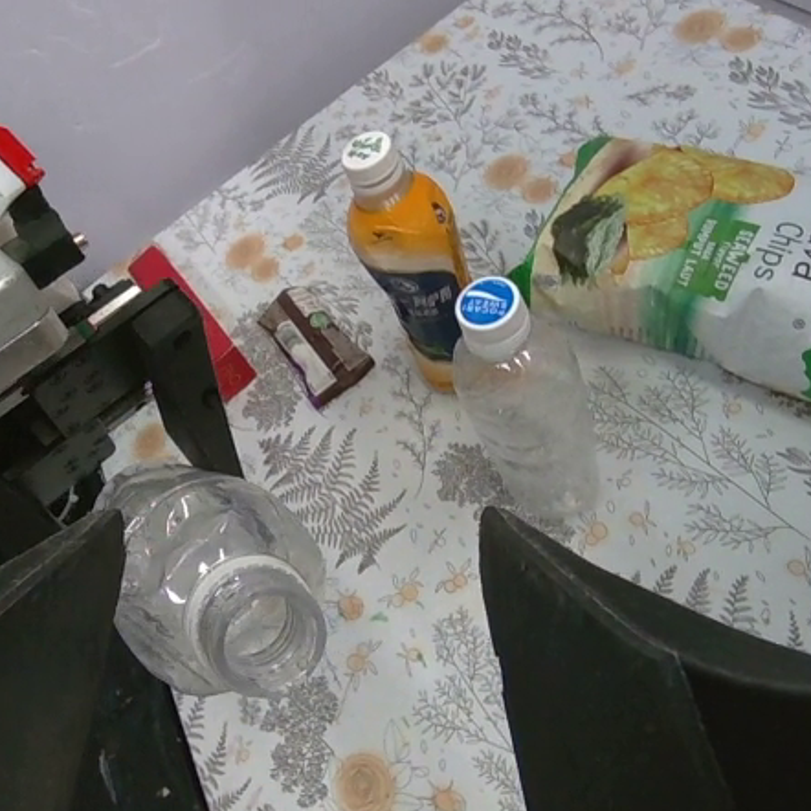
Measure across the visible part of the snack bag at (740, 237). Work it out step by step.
True size: about 12.0 cm
Edges: (701, 358), (764, 166)
Size in the image = sqrt((764 - 701)^2 + (358 - 166)^2) = 202 px
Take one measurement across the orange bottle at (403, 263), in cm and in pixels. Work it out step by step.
True size: about 5.6 cm
Edges: (374, 280), (458, 234)
Size in the image = sqrt((458 - 374)^2 + (280 - 234)^2) = 96 px
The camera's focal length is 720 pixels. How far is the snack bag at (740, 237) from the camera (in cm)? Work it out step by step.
Distance from the camera = focal length * true size / size in the image = 720 * 12.0 / 202 = 42.8 cm
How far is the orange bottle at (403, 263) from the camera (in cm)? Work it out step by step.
Distance from the camera = focal length * true size / size in the image = 720 * 5.6 / 96 = 42.0 cm
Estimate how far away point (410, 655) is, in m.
0.482
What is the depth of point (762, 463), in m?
0.441
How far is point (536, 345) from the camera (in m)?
0.343
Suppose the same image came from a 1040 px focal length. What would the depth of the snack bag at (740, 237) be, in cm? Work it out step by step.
Distance from the camera = focal length * true size / size in the image = 1040 * 12.0 / 202 = 61.8 cm
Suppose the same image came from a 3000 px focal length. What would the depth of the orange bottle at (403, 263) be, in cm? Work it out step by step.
Distance from the camera = focal length * true size / size in the image = 3000 * 5.6 / 96 = 175.0 cm
